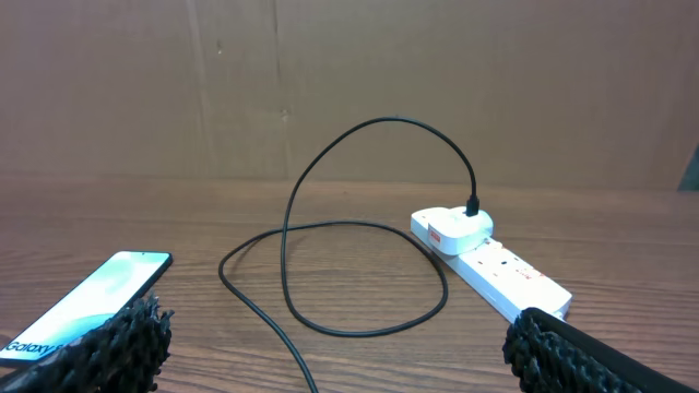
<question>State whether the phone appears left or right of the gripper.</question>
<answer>Left, I think.</answer>
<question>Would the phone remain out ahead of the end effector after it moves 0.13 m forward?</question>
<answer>yes</answer>
